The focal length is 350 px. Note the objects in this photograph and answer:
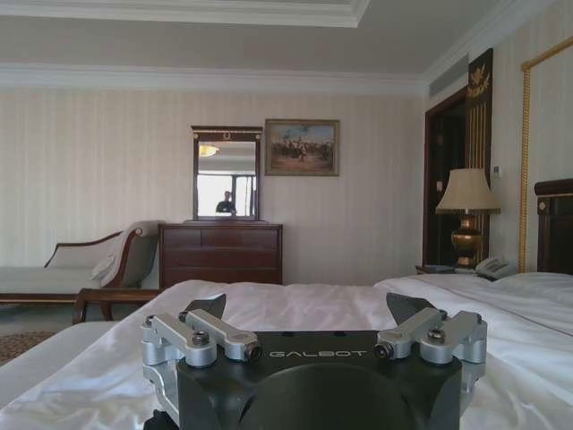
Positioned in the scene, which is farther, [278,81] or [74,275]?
[278,81]

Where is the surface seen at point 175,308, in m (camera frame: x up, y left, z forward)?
(-0.329, 0.417, 1.306)

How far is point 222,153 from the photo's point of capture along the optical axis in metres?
3.562

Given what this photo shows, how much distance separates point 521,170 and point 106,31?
3.220 meters

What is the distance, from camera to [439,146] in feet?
11.623

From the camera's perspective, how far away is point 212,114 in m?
3.581

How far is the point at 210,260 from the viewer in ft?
10.381

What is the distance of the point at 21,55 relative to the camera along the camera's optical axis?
10.600 ft

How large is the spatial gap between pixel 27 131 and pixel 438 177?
4104mm

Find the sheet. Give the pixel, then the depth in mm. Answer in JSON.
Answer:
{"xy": [90, 377], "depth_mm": 778}

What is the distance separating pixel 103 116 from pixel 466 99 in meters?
3.354

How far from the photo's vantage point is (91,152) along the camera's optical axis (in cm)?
350.7

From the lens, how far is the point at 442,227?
137.63 inches

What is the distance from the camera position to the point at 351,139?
3672 mm

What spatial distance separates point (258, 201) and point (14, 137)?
8.088ft

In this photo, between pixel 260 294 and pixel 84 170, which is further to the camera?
pixel 84 170

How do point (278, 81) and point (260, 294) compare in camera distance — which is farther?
point (278, 81)

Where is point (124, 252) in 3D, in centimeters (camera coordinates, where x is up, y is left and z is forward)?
(-26.5, 133.2, 288.2)
